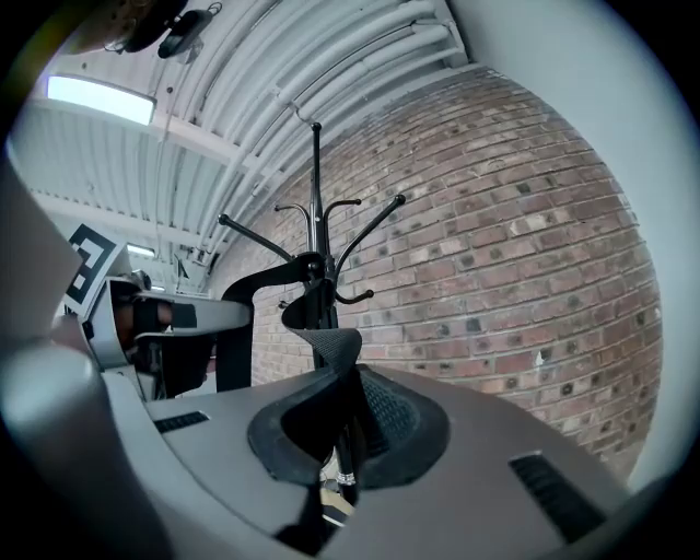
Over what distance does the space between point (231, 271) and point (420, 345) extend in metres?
2.13

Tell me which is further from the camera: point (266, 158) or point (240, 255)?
point (240, 255)

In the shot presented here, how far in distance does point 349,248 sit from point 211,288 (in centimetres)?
342.8

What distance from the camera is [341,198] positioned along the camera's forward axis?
75.9 centimetres

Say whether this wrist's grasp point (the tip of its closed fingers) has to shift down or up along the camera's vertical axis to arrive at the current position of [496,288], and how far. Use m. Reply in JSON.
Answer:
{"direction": "up", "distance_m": 0.035}

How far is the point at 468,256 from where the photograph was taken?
412 mm

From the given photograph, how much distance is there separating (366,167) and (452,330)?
0.77 meters

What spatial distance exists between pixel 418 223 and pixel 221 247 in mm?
2826

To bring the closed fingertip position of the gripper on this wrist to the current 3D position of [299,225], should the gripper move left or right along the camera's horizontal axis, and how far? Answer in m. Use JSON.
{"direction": "left", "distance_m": 0.317}

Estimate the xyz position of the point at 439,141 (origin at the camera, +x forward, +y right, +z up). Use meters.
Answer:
(0.500, 0.347, 0.564)

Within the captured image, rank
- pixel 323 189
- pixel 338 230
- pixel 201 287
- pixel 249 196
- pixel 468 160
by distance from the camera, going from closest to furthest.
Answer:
pixel 468 160
pixel 338 230
pixel 323 189
pixel 249 196
pixel 201 287

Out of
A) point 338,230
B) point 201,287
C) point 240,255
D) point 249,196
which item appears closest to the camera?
point 338,230

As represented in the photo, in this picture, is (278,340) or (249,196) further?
(249,196)

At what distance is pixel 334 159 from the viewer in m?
0.87

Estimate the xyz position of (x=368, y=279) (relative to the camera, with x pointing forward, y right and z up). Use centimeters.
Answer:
(59.9, 5.6, 0.8)

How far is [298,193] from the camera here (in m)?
1.04

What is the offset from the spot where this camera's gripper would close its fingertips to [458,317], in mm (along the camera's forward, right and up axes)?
(299, 300, -47)

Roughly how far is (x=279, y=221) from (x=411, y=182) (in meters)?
0.96

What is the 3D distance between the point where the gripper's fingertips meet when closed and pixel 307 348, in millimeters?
708

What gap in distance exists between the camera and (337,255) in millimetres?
710

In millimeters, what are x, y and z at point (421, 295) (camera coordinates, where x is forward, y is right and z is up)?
(477, 208, -43)

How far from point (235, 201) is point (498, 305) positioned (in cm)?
193.9

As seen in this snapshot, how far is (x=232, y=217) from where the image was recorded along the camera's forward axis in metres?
1.48

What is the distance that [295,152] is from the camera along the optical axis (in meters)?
1.00

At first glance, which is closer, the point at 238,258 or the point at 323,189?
the point at 323,189

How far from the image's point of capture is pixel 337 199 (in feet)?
2.55

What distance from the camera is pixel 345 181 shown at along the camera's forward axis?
773 mm
